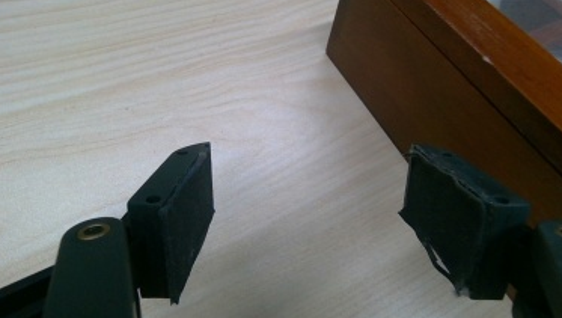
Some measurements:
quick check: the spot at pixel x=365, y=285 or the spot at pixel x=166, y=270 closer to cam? the spot at pixel x=166, y=270
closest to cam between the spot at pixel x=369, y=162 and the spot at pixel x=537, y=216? the spot at pixel x=537, y=216
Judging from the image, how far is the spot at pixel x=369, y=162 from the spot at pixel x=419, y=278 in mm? 50 mm
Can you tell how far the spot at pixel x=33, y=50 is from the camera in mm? 158 mm
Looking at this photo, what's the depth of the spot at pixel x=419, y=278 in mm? 124 mm
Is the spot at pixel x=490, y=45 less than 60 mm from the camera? no
